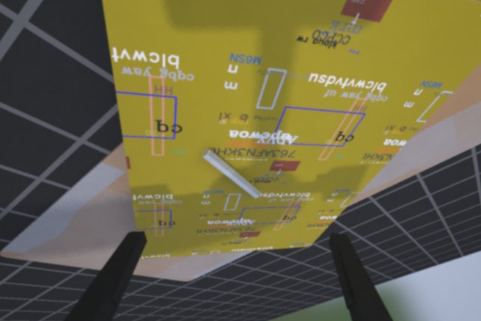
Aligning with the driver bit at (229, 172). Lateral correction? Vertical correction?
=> Left: 0.6 cm; up: 1.6 cm
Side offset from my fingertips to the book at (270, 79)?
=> Right: 1.5 cm
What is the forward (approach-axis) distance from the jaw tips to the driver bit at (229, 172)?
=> 3.1 cm
